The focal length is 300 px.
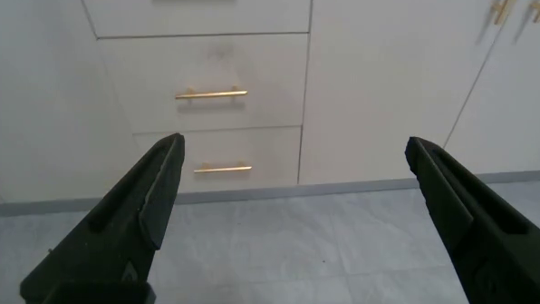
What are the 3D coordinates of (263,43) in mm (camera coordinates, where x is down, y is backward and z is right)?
(-220, -599, -14)

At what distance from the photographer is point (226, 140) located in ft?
2.47

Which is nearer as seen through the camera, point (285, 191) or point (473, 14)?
point (473, 14)

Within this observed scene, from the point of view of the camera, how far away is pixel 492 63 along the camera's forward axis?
0.69 m

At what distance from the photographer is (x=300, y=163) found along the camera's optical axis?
2.750 ft

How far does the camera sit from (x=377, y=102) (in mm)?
729

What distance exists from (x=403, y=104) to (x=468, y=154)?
1.150ft

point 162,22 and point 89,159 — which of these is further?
point 89,159

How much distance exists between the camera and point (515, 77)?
73.1 centimetres

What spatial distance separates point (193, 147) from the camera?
75.9 cm

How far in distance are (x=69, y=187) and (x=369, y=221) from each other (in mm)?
878

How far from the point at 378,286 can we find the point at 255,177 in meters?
0.44

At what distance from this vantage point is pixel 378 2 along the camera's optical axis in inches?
22.38

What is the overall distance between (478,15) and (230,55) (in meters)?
0.53

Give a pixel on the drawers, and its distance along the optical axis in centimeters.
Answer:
(211,93), 64.2 centimeters

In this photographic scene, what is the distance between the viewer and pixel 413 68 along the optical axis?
676 millimetres

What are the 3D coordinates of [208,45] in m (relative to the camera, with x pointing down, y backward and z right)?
(-0.211, -0.592, -0.122)
